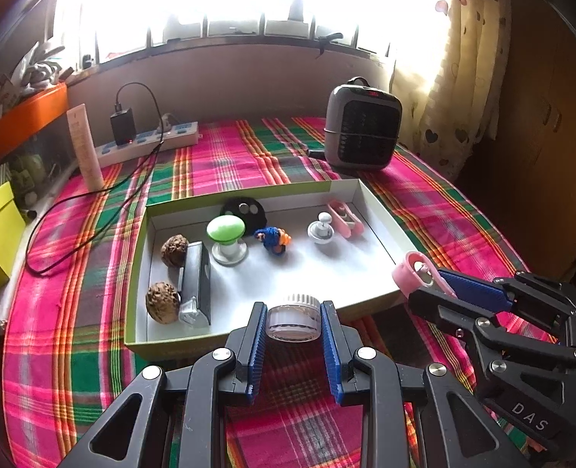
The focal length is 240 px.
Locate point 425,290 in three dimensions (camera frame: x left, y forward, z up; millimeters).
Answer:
(-75, 110, -30)

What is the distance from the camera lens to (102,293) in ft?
0.556

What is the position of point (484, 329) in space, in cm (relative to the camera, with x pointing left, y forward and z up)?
(-8.7, 7.1, -4.0)

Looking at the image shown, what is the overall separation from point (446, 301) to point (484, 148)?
3.431ft

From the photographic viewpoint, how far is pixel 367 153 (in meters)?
0.330

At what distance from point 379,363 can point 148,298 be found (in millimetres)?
158

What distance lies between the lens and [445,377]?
0.054 meters

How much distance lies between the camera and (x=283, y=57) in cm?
48.0

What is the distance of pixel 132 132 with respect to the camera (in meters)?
0.365

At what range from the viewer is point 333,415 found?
0.123m

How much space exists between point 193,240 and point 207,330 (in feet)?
0.322

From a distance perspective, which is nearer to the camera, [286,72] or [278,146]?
[278,146]

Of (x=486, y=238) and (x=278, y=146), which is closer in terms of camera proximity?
(x=486, y=238)

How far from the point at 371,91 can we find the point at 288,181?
0.599 feet

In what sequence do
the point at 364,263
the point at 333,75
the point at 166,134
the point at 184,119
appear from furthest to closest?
1. the point at 333,75
2. the point at 184,119
3. the point at 166,134
4. the point at 364,263

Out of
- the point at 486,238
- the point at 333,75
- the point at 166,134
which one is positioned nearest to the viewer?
the point at 486,238

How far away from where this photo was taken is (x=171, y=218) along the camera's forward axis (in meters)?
0.226

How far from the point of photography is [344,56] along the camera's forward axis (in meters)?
0.518

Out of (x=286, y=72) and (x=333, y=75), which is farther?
(x=333, y=75)

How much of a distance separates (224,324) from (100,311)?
12.4 cm

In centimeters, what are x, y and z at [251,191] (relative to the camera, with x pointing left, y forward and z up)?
(3.7, 23.5, 4.4)

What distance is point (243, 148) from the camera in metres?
0.390

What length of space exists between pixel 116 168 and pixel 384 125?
0.459m
